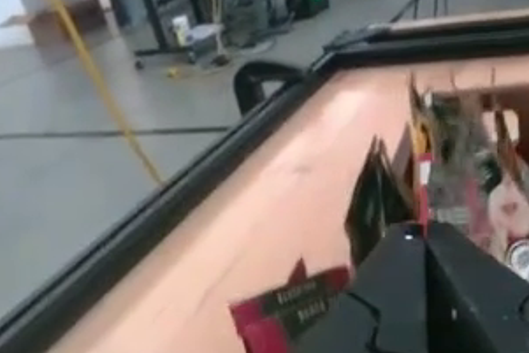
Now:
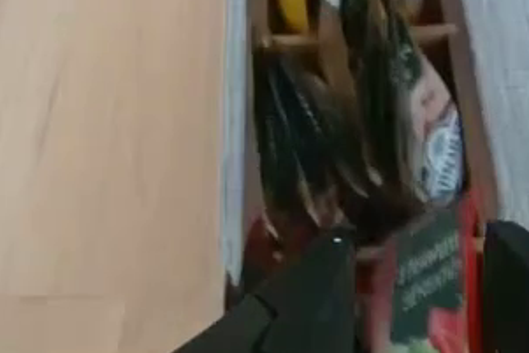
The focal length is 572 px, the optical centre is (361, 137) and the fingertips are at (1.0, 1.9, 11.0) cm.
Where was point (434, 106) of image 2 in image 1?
[519, 220]
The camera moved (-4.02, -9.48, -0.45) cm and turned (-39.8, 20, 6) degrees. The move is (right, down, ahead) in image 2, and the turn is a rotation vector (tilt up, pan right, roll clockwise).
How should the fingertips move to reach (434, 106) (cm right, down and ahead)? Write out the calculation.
Match in image 1: (519, 220)
Lens distortion: small
Corrected for the turn = (519, 220) rotated by (39.8, -20, -6) degrees = (301, -222)
Shift in y = -222 − 106 = -328 px
Pixels from centre = -222 − 137 = -359 px
Depth = (focal length × move down − pixels from centre × move ahead) / shift = (572 × (-9.48) − (-359) × (-0.45)) / (-328) = (-5422.56 − 161.55) / (-328) = -5584.11 / (-328) = 17.0 cm
Right of the camera = (x − centre x) × depth / focal length = (434 − 361) × 17.0 / 572 = 2.2 cm
Down from the camera = (y − centre y) × depth / focal length = (106 − 137) × 17.0 / 572 = -0.9 cm
From the fingertips = (right, down, depth) − fingertips = (2.2, -0.9, 17.0) − (1.0, 1.9, 11.0) = (1.2, -2.8, 6.0) cm
Would the fingertips close on that exact spot? no
